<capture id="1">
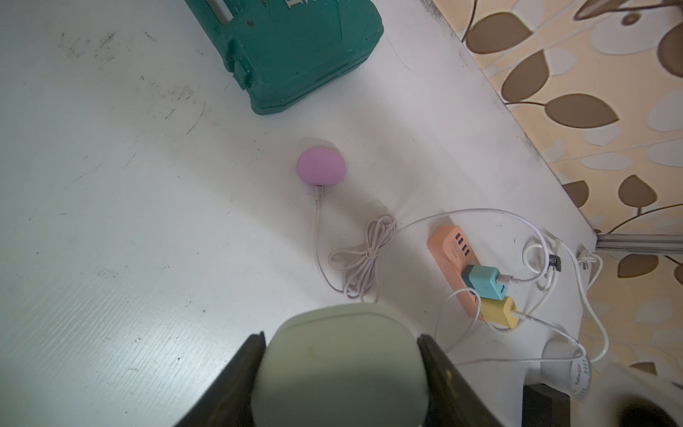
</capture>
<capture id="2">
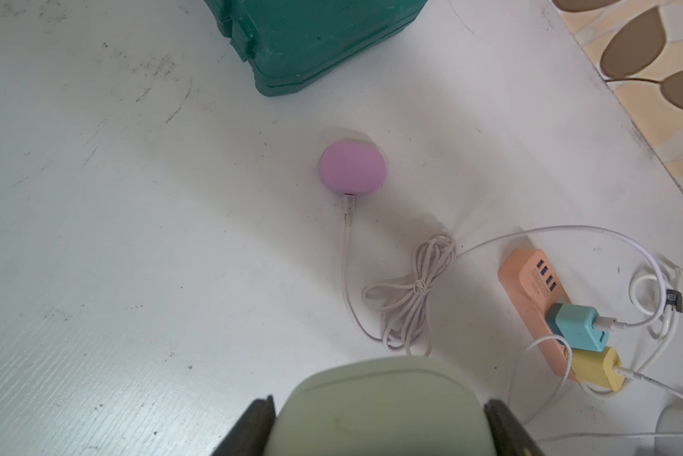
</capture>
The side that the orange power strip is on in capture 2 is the right.
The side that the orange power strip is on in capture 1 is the right.
